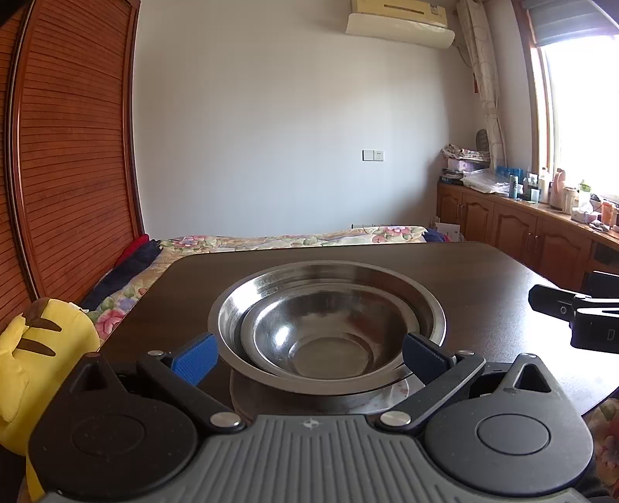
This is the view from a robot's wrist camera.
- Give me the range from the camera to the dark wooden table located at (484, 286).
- 39.7 cm.
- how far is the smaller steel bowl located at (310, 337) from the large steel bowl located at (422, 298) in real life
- 10.2 cm.
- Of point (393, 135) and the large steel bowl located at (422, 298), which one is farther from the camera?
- Point (393, 135).
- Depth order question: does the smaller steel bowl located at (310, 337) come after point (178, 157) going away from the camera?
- No.
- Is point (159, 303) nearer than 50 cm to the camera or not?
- Yes.
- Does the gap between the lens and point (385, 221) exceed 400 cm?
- No.
